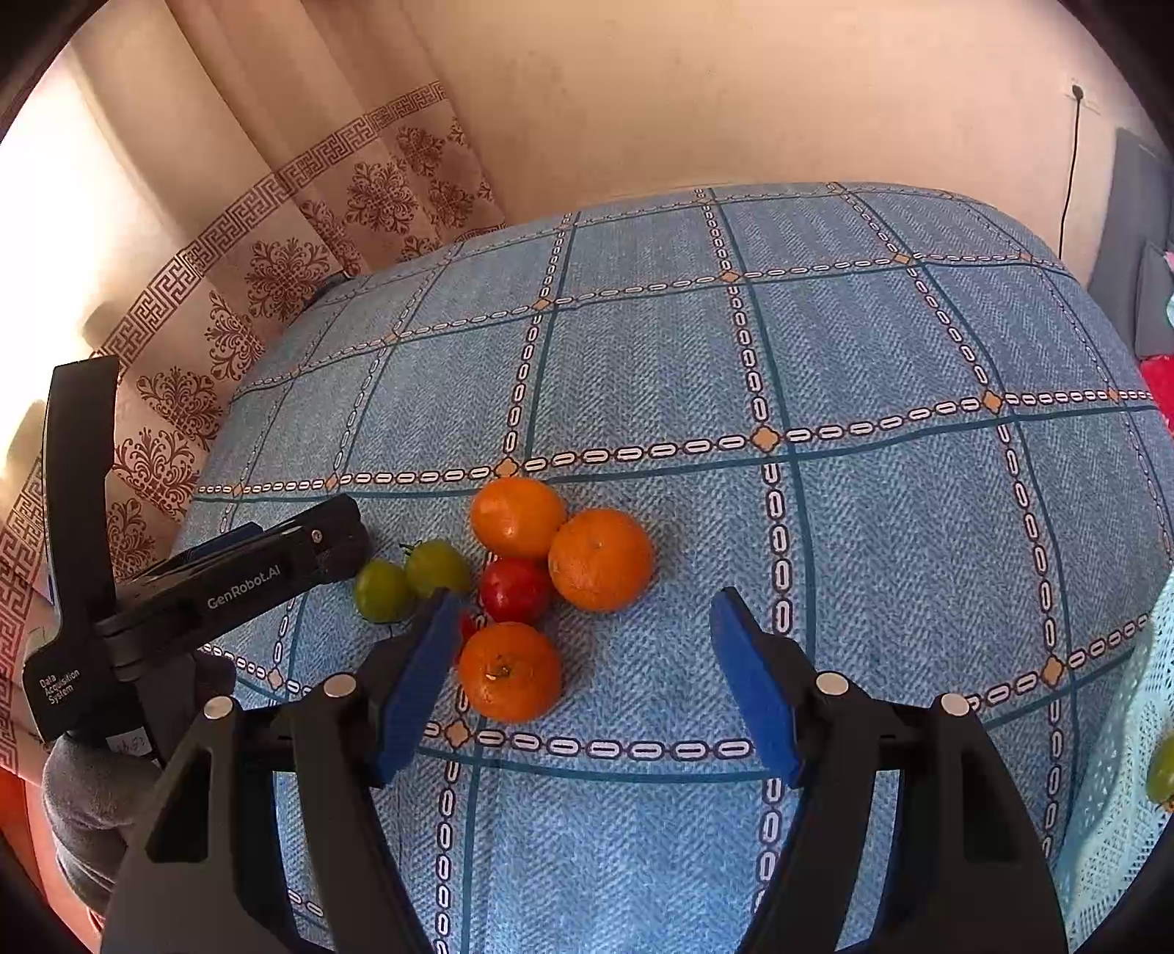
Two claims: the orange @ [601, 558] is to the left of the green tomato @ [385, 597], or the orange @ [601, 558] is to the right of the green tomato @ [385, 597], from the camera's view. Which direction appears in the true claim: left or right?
right
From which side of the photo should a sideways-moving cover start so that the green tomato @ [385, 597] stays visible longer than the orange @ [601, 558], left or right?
right
